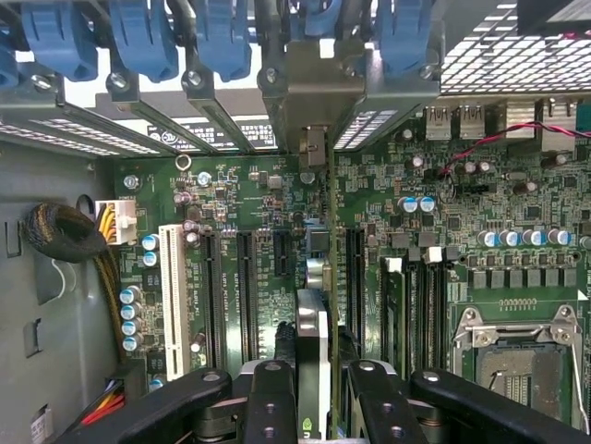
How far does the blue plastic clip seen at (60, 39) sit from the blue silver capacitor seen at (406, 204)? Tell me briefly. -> Best guess: 0.169 meters.
